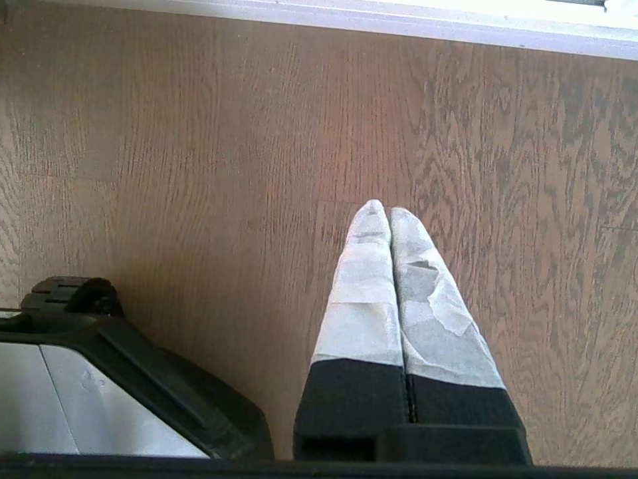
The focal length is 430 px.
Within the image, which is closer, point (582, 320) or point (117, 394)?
point (117, 394)

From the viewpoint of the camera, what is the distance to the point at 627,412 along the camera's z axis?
59.4 cm

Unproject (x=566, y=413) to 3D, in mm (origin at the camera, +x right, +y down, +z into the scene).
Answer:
(363, 255, 599)

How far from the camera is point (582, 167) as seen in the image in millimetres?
559

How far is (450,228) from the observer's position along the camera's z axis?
0.57 meters

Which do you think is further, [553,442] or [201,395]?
[553,442]

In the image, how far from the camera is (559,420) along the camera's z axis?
0.60 meters

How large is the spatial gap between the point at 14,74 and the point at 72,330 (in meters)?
0.41

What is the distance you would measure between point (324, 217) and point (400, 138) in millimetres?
146

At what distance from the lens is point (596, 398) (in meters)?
0.59

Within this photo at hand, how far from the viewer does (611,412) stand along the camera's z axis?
1.953ft

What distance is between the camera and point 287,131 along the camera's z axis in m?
0.57

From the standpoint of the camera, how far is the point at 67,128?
0.59m

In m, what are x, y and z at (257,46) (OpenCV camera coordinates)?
(-0.079, -0.251, 0.562)

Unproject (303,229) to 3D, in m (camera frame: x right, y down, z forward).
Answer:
(-0.021, -0.013, 0.586)

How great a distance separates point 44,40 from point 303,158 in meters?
0.37

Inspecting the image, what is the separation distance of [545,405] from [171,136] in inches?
25.52

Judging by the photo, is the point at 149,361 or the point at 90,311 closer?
the point at 149,361

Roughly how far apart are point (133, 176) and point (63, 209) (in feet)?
0.35

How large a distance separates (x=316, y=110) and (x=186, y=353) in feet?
1.25

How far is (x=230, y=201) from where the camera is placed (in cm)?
58.7
